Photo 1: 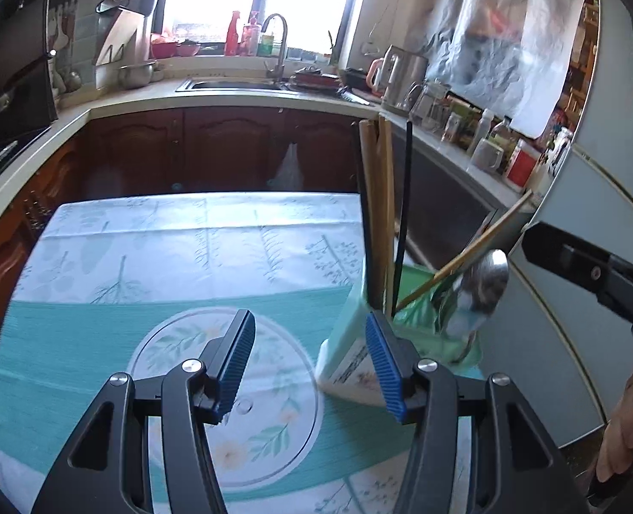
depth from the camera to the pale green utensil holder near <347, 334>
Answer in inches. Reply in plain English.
The pale green utensil holder near <347, 334> sits 7 inches from the camera.
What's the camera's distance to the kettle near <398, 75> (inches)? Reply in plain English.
The depth of the kettle near <398, 75> is 33 inches.
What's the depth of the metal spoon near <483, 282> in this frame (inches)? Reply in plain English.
In camera coordinates, the metal spoon near <483, 282> has a depth of 4 inches.
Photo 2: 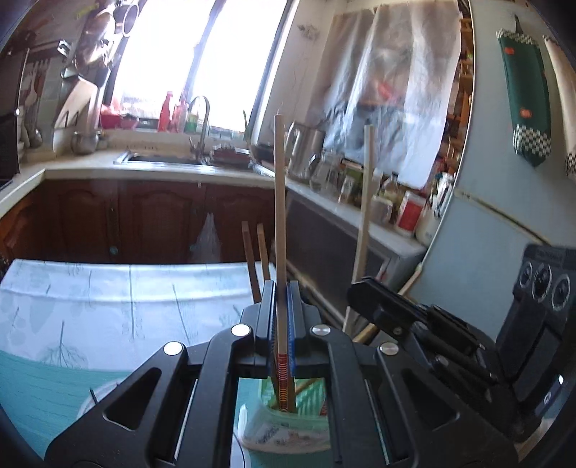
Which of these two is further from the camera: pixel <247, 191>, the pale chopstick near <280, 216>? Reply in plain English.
In this photo, of pixel <247, 191> and the pale chopstick near <280, 216>, the more distant one is pixel <247, 191>.
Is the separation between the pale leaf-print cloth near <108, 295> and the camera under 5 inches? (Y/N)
N
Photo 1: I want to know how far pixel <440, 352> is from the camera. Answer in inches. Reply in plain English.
The estimated depth of pixel <440, 352> from the camera is 6 inches.
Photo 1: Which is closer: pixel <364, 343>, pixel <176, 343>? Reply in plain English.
Pixel <364, 343> and pixel <176, 343> differ in depth, and the closer of them is pixel <364, 343>.
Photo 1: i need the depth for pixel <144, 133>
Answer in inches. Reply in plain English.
In camera coordinates, pixel <144, 133> has a depth of 25 inches.
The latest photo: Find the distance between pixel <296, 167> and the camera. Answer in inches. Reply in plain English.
Pixel <296, 167> has a depth from the camera of 41 inches.
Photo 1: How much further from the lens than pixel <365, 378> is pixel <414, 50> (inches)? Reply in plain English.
Relative to the camera, pixel <414, 50> is deeper than pixel <365, 378> by 30 inches.
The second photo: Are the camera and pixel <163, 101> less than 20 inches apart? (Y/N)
N
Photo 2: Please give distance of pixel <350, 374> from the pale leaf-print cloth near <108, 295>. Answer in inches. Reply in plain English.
As the crow flies, pixel <350, 374> to the pale leaf-print cloth near <108, 295> is 15 inches.
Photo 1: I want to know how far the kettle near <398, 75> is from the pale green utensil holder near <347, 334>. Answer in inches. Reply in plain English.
In the real scene, the kettle near <398, 75> and the pale green utensil holder near <347, 334> are separated by 43 inches, point to point.
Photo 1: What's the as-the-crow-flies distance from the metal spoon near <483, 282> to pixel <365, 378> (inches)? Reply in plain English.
The straight-line distance between the metal spoon near <483, 282> and pixel <365, 378> is 5 inches.
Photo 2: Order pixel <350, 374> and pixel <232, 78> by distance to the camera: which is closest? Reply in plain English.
Between pixel <350, 374> and pixel <232, 78>, the one more in the foreground is pixel <350, 374>.
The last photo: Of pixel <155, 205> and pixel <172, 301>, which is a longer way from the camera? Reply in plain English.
Of pixel <155, 205> and pixel <172, 301>, the camera is farther from pixel <155, 205>.
